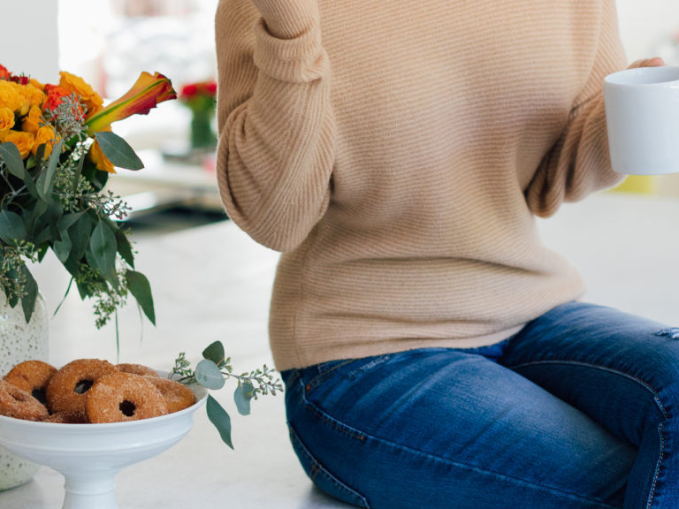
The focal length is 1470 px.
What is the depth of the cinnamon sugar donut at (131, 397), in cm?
121.2
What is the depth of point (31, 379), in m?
1.29
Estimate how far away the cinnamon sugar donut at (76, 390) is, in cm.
126.3
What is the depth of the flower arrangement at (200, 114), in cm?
546.9
